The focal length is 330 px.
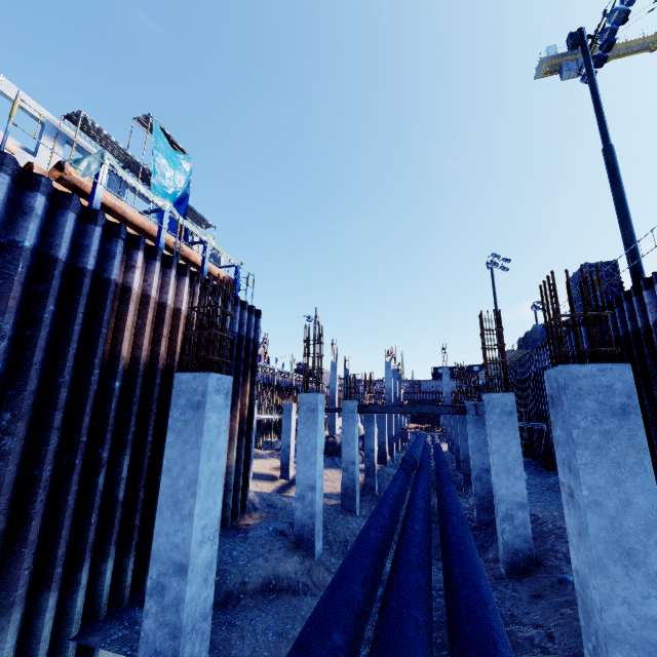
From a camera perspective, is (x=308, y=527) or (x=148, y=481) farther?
(x=308, y=527)

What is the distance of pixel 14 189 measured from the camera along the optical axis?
516 centimetres

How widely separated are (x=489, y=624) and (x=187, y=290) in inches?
337

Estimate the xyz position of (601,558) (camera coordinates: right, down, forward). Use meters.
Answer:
(2.53, 2.14, 3.05)

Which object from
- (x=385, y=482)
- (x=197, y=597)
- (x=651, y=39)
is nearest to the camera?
(x=197, y=597)

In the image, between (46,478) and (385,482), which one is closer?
(46,478)

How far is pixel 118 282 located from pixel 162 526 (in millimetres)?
4848

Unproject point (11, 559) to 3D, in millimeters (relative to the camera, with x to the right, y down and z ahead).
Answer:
(-4651, 3400, 4824)

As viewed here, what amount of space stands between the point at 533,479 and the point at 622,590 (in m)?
15.8

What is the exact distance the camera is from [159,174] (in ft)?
73.9

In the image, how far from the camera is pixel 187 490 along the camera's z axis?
4406mm

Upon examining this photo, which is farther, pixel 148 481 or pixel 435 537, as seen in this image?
pixel 435 537

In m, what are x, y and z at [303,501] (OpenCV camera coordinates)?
(-0.67, 4.62, 8.78)

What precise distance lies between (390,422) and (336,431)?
4.87m

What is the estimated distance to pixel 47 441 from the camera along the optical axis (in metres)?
5.29

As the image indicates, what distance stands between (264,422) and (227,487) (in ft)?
63.3

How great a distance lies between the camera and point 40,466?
5191 mm

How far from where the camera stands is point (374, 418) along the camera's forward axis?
18.5 metres

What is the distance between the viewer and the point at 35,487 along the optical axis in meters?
5.11

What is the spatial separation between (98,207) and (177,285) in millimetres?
2294

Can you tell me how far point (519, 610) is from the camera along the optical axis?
5.92 metres

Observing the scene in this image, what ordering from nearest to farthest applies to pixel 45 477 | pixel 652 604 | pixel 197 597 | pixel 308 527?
pixel 652 604, pixel 197 597, pixel 45 477, pixel 308 527

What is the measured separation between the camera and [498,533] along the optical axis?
773 cm
